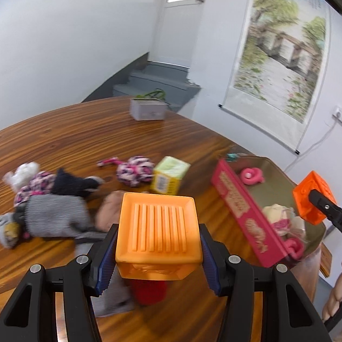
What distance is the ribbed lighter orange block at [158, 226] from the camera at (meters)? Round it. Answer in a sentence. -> The ribbed lighter orange block at [158, 226] appears at a camera distance of 0.10m.
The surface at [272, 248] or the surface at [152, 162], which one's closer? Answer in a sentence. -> The nearer to the camera, of the surface at [152, 162] and the surface at [272, 248], is the surface at [272, 248].
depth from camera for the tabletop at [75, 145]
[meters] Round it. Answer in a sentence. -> The tabletop at [75, 145] sits 0.36m from the camera.
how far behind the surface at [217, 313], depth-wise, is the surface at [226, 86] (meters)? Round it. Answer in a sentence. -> Measured from the camera, the surface at [226, 86] sits behind the surface at [217, 313] by 1.12m.
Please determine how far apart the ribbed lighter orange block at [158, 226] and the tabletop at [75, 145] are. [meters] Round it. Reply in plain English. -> Straight-line distance, the ribbed lighter orange block at [158, 226] to the tabletop at [75, 145]: 0.35m.
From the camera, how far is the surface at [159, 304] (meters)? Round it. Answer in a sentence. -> Measured from the camera, the surface at [159, 304] is 0.14m away.
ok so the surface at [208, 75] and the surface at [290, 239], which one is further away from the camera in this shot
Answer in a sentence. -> Of the surface at [208, 75] and the surface at [290, 239], the one sitting further away is the surface at [208, 75].
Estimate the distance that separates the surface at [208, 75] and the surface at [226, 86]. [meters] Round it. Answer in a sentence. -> The distance of the surface at [208, 75] from the surface at [226, 86] is about 0.22m.
